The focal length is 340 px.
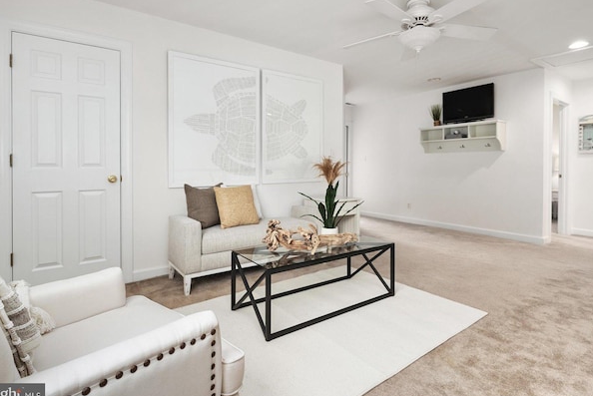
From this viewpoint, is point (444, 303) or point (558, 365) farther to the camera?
point (444, 303)

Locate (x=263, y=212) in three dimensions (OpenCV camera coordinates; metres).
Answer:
(-0.39, 0.17, 4.00)

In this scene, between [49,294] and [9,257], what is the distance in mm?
1782

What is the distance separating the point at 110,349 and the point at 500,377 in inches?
69.9

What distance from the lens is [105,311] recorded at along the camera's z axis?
4.87 ft

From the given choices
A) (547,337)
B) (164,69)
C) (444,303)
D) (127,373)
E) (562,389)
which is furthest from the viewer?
(164,69)

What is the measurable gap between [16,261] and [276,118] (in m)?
2.79

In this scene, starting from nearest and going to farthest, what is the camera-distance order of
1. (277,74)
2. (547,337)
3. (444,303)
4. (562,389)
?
(562,389), (547,337), (444,303), (277,74)

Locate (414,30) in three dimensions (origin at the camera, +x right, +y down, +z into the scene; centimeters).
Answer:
(96, -137, 276)

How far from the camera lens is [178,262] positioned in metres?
2.97

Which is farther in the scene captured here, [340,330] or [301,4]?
[301,4]

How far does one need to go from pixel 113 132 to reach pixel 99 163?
11.9 inches

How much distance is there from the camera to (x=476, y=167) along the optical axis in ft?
18.2

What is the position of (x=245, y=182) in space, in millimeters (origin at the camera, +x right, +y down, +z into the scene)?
(-579, -181, 3832)

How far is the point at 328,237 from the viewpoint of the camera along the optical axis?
2.64 m

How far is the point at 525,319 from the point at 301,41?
10.9 ft

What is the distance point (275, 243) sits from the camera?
2413mm

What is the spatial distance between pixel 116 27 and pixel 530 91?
5.29m

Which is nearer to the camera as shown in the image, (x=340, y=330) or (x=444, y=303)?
(x=340, y=330)

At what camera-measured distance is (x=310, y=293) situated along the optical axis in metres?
2.79

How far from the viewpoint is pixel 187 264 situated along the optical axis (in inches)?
111

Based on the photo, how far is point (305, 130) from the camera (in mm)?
4359

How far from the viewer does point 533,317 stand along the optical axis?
239 cm
